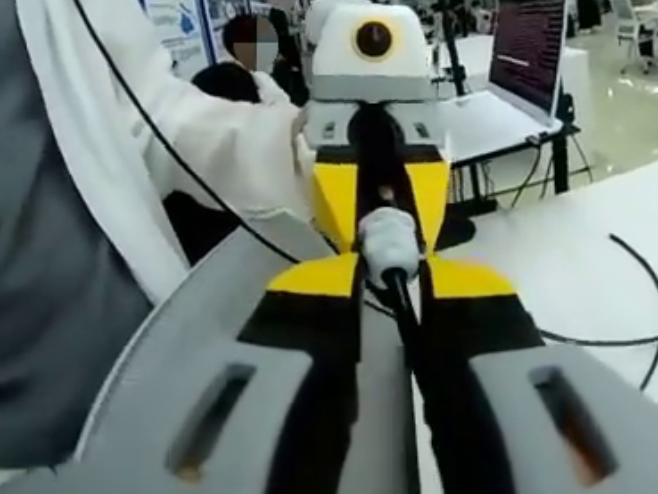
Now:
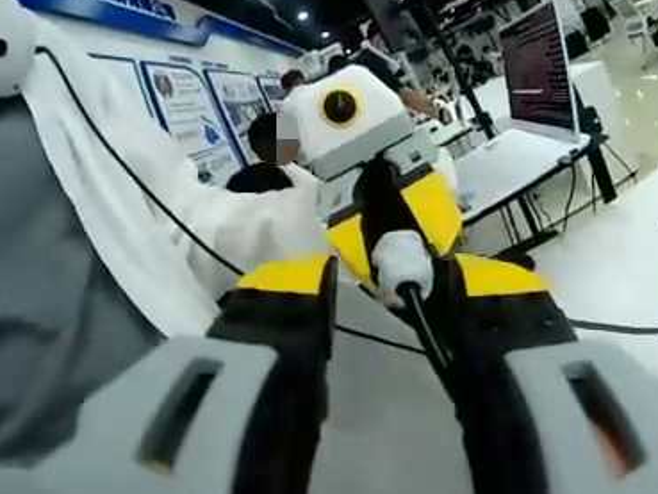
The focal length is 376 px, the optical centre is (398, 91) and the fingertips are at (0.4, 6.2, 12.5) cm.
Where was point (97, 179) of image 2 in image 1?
[67, 57]
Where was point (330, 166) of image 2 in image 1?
[330, 89]
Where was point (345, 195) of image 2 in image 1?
[338, 130]
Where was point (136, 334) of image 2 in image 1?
[80, 232]
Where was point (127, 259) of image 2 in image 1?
[83, 148]
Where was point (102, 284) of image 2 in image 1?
[52, 172]
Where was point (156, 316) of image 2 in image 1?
[102, 214]
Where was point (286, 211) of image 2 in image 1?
[256, 125]
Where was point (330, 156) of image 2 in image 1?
[338, 79]
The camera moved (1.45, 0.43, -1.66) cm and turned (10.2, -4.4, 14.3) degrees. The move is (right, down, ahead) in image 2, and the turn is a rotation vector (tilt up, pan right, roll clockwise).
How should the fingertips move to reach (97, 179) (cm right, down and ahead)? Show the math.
Same point in image 1: (67, 57)
Lens distortion: too large to triangulate
Depth ≈ 22.2 cm
Right of the camera ≈ -23.9 cm
Down from the camera ≈ 7.0 cm
Offset = (right, down, depth) - fingertips = (-23.9, 7.0, 22.2) - (0.4, 6.2, 12.5) = (-24.3, 0.8, 9.7) cm
Would the fingertips close on that exact spot? no
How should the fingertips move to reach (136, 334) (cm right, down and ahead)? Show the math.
Same point in image 1: (80, 232)
Lens distortion: too large to triangulate
Depth ≈ 16.9 cm
Right of the camera ≈ -17.9 cm
Down from the camera ≈ 16.7 cm
Offset = (right, down, depth) - fingertips = (-17.9, 16.7, 16.9) - (0.4, 6.2, 12.5) = (-18.3, 10.5, 4.4) cm
Would the fingertips close on that exact spot? no
